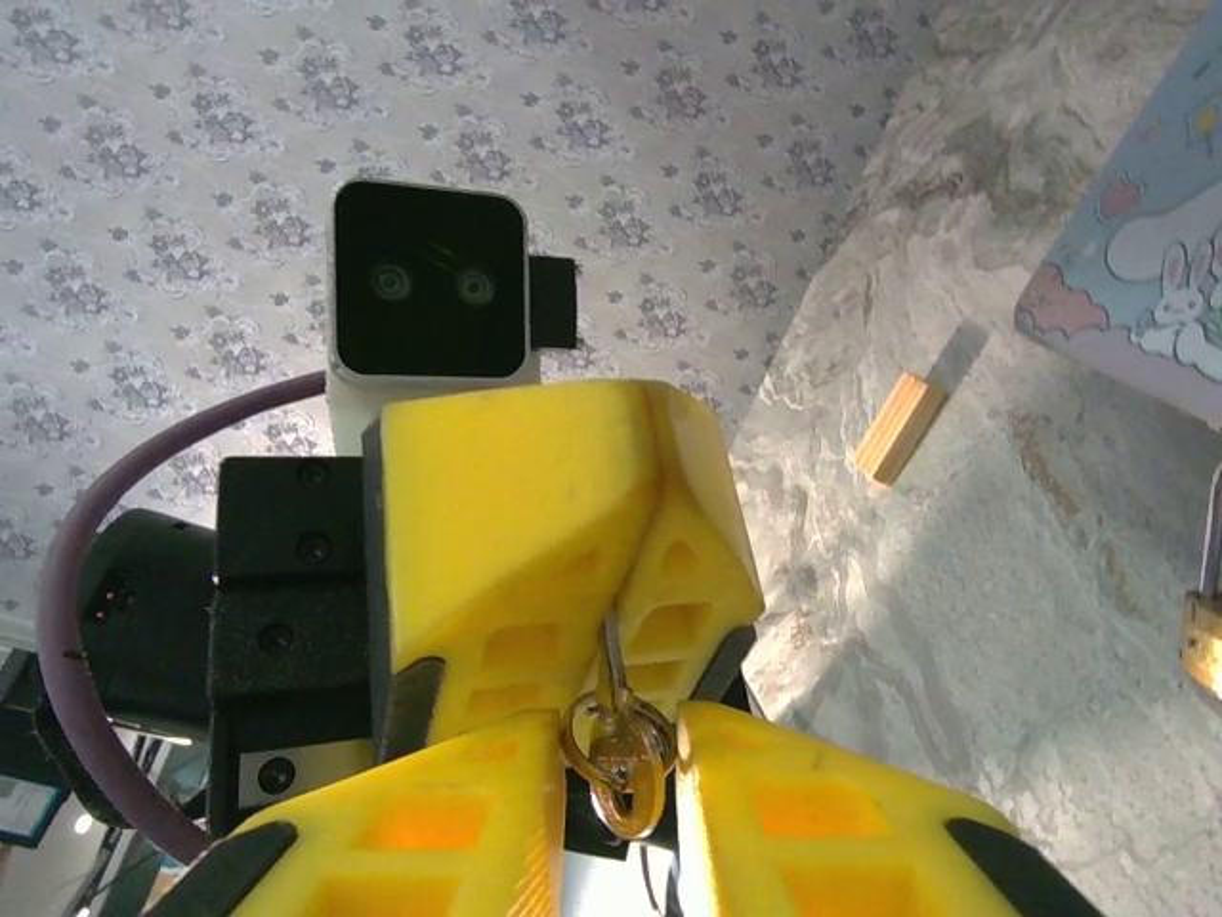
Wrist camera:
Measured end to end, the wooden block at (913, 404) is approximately 2.3 inches.
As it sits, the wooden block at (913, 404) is 0.6 inches tall.
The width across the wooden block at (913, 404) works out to 1.1 inches.
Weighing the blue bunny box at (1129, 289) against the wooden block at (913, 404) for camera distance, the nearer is the blue bunny box.
